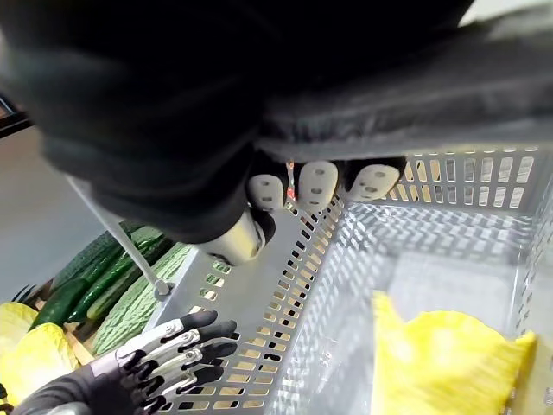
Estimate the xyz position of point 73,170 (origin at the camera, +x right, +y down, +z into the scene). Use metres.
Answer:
(-0.047, -0.011, 0.063)

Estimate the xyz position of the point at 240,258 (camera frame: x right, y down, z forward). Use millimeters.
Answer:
(-11, 16, 104)

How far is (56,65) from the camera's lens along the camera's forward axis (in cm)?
4.2

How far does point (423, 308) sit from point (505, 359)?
0.104 m

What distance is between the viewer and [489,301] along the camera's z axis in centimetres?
25.7

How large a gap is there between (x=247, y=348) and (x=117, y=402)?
125mm

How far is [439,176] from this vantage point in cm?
29.6

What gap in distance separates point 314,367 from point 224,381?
0.337 feet

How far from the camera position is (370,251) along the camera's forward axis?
0.343m

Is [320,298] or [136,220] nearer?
[136,220]

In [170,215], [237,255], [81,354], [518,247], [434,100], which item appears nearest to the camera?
[434,100]

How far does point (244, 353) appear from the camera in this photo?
275 millimetres

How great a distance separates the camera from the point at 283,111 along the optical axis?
6.5 cm

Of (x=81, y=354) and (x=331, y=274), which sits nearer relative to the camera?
(x=331, y=274)

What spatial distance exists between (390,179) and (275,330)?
254 millimetres

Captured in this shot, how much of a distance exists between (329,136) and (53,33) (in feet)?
0.179

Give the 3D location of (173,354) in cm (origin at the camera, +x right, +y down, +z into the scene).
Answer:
(-7.5, 10.7, 20.4)

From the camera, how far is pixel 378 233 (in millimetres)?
355

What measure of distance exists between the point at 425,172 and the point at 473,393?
21.5 cm

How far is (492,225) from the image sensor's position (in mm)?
283

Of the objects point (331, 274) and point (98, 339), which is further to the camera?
point (98, 339)

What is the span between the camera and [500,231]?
10.85 inches

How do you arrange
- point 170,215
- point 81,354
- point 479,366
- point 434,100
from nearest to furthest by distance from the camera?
point 434,100 < point 170,215 < point 479,366 < point 81,354
